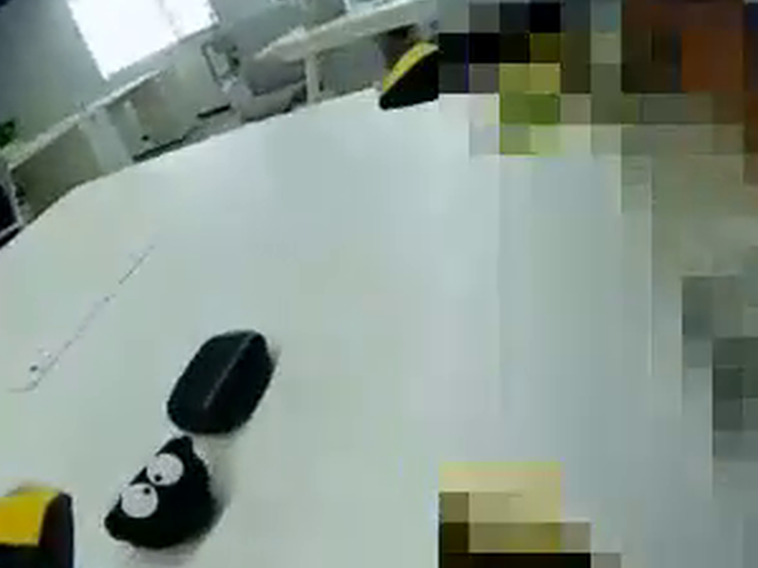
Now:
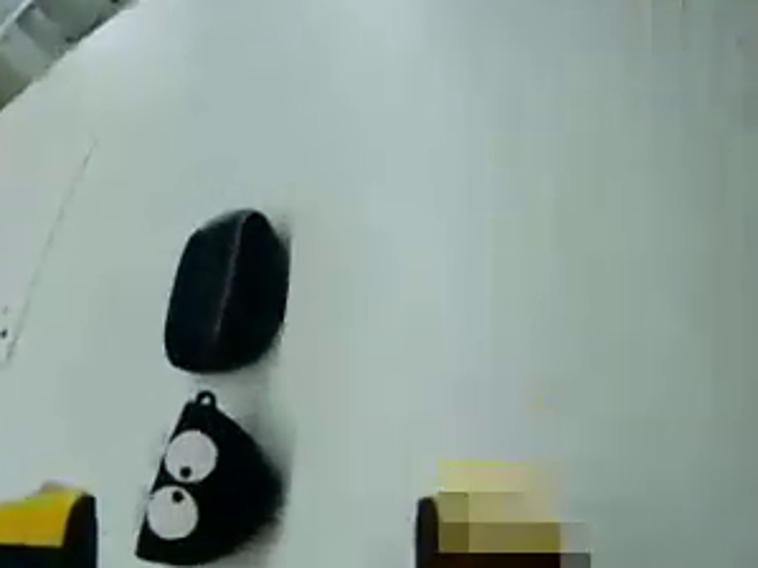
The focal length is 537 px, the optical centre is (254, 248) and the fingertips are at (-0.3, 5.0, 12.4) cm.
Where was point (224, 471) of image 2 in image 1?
[184, 486]
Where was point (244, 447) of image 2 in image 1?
[202, 479]
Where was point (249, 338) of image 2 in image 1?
[227, 417]
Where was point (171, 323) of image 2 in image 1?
[175, 392]
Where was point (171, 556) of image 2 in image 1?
[128, 535]
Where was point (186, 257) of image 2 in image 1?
[199, 353]
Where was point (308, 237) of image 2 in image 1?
[291, 362]
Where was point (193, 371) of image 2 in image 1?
[181, 426]
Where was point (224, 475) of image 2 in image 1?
[183, 488]
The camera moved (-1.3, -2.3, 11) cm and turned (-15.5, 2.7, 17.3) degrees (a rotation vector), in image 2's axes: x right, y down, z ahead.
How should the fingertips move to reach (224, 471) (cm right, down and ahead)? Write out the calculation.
Match in image 1: (184, 486)
Lens distortion: too large to triangulate
Depth by eye ≈ 19.6 cm
Right of the camera ≈ -1.1 cm
Down from the camera ≈ 8.7 cm
From the fingertips = (right, down, depth) - fingertips = (-1.1, 8.7, 19.6) - (-0.3, 5.0, 12.4) = (-0.8, 3.7, 7.2) cm
Between the fingers? no
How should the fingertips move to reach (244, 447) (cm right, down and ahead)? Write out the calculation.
Match in image 1: (202, 479)
Lens distortion: too large to triangulate
Depth by eye ≈ 20.6 cm
Right of the camera ≈ -0.4 cm
Down from the camera ≈ 8.0 cm
From the fingertips = (right, down, depth) - fingertips = (-0.4, 8.0, 20.6) - (-0.3, 5.0, 12.4) = (-0.1, 3.0, 8.2) cm
Between the fingers? no
